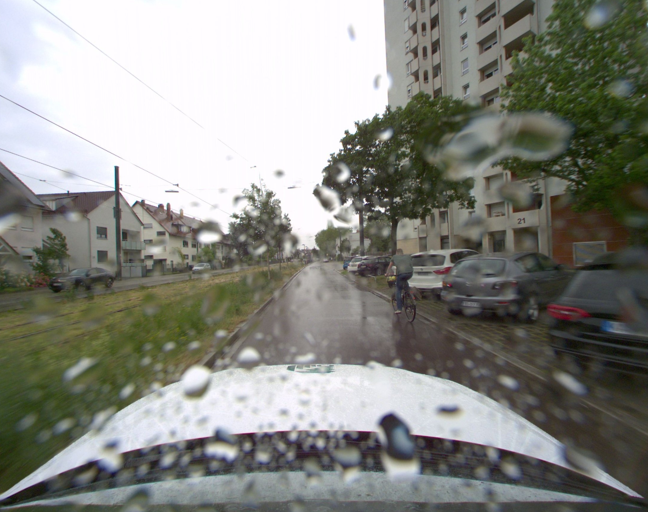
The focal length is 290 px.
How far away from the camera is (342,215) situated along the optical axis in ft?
69.1

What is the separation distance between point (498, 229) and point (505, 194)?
318cm

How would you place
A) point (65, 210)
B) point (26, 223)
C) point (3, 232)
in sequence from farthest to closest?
point (65, 210) → point (26, 223) → point (3, 232)

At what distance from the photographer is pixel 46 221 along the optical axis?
30.3 m

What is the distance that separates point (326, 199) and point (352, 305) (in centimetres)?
755

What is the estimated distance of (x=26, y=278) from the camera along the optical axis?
20459mm

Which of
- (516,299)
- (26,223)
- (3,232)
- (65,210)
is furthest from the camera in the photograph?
(65,210)

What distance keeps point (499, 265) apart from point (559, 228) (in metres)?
10.5

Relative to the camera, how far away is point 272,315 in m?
7.52

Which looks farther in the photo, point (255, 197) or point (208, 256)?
point (208, 256)

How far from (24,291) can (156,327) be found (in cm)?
2153

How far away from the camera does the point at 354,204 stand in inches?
706

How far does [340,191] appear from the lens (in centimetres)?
1410

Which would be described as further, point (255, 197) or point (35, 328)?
point (255, 197)

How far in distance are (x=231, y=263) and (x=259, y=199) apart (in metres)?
53.6

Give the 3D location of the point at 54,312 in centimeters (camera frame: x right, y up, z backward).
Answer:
(-928, -191, -936)

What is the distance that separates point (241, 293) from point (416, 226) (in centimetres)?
2862

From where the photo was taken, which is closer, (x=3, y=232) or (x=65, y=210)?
(x=3, y=232)

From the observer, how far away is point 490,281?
20.1ft

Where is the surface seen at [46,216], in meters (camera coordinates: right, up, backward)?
(-30.68, 4.30, -29.94)

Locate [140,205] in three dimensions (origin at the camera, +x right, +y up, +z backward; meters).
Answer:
(-31.37, 8.54, -47.25)

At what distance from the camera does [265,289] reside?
1168 cm

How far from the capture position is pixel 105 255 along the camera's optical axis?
109 ft
